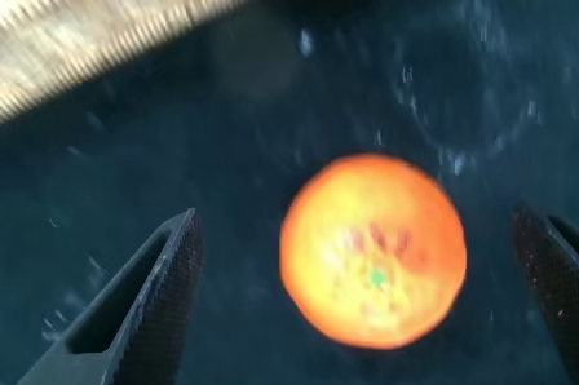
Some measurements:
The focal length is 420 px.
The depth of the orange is 5.3 inches.
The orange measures 2.6 inches across.
